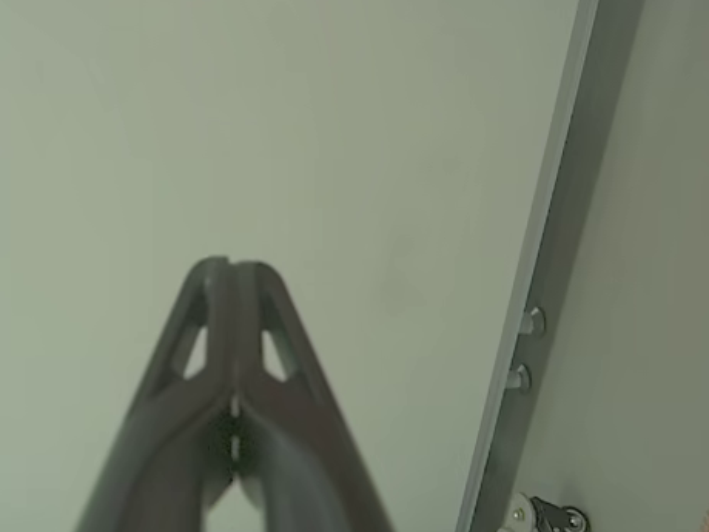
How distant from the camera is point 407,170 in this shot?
2.627 ft

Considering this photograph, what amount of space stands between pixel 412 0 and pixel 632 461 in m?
0.52

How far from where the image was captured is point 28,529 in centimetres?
92.7

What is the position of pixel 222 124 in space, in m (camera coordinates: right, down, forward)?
(-0.129, -0.138, 0.728)

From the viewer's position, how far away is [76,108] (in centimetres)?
68.3

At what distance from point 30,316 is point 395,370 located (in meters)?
0.43

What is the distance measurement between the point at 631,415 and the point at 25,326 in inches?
25.23

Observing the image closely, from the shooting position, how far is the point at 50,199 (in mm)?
721

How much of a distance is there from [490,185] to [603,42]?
0.19 m

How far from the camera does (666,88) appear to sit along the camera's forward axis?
76.7cm

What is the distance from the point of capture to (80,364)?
0.82 metres

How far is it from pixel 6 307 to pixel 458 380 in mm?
535

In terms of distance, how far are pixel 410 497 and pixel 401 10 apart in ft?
2.08

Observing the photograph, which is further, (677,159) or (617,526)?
(617,526)

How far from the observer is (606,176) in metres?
0.86

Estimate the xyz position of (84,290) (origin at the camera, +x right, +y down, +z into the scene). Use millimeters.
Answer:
(-290, 29, 779)

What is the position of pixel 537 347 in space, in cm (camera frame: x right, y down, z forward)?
(22.2, 10.2, 101.8)

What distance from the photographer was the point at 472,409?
98.7cm

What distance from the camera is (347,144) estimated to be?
770 millimetres
